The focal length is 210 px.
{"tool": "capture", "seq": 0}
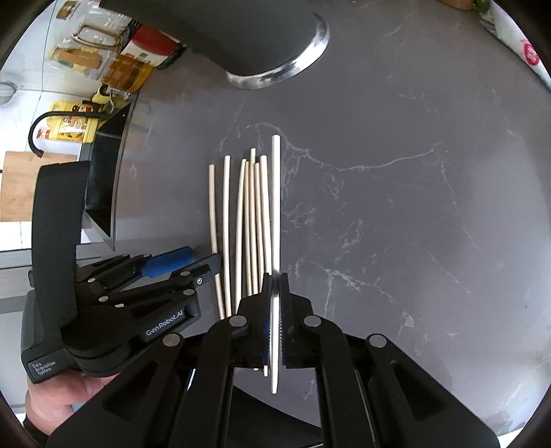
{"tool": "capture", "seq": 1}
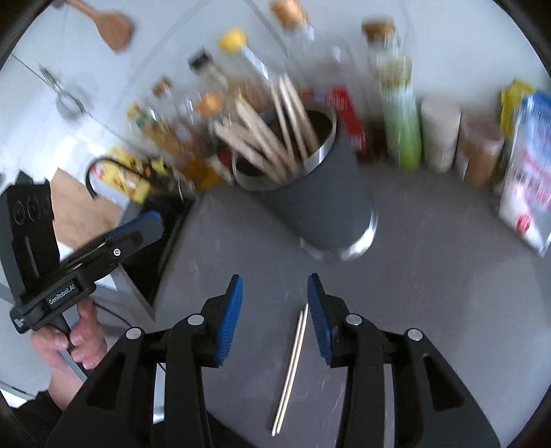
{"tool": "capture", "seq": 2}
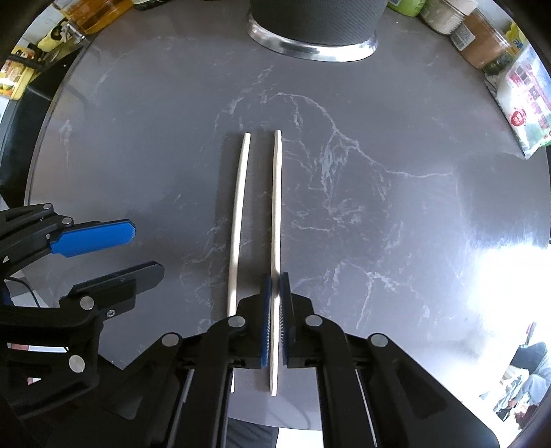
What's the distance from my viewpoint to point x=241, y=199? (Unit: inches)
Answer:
about 4.9 inches
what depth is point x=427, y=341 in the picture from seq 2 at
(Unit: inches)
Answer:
about 5.0 inches
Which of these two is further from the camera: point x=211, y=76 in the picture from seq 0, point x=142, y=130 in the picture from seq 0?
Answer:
point x=142, y=130 in the picture from seq 0
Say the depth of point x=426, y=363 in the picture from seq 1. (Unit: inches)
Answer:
about 1.9 inches
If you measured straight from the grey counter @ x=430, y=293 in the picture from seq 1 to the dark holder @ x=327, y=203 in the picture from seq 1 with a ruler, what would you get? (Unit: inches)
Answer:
about 6.4 inches
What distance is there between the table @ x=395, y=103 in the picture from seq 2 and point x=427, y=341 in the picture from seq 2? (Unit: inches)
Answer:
about 7.7 inches
